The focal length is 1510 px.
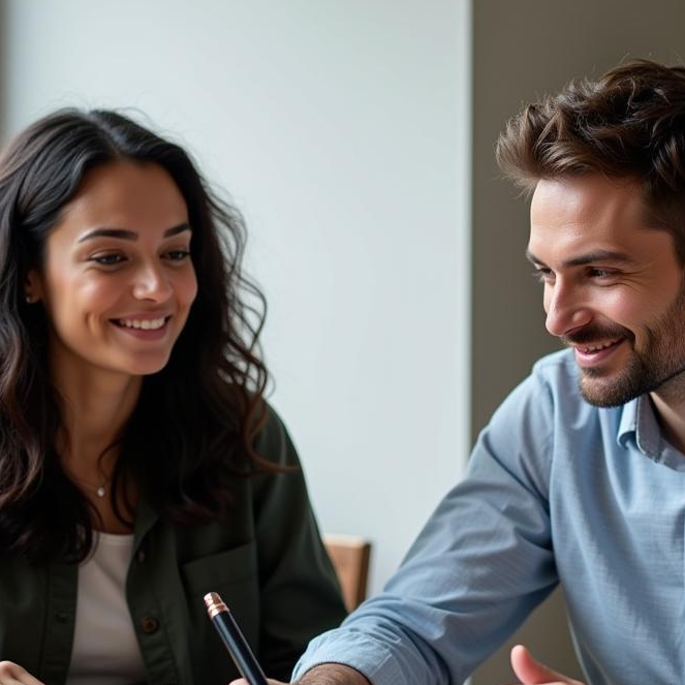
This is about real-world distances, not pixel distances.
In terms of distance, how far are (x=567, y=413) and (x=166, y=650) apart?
629 mm

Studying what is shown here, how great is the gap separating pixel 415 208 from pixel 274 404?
0.54m

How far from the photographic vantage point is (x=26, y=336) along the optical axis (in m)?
2.19

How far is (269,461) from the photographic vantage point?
2.27 meters

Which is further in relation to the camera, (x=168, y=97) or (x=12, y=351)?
(x=168, y=97)

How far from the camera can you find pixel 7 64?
3489 millimetres

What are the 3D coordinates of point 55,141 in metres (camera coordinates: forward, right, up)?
(2.23, -0.42, 0.29)

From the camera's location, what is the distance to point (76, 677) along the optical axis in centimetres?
202

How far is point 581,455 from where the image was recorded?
1844 mm

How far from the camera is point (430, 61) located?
2983 millimetres

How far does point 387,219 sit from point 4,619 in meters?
1.34

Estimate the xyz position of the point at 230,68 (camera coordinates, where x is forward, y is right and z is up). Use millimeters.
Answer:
(3236, -236, 580)

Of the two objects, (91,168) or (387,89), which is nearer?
(91,168)

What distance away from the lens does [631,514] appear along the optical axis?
1.77 meters

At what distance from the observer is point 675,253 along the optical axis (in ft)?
5.64

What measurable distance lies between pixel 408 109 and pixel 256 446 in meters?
1.00

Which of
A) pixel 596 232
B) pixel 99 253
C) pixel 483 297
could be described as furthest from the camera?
pixel 483 297

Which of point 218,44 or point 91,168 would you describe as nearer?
point 91,168

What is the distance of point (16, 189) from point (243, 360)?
1.41 ft

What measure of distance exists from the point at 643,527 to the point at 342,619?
23.0 inches

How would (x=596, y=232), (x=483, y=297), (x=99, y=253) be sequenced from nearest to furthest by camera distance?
(x=596, y=232)
(x=99, y=253)
(x=483, y=297)

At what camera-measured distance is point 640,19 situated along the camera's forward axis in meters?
3.37

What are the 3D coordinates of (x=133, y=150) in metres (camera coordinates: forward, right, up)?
(2.22, -0.30, 0.28)
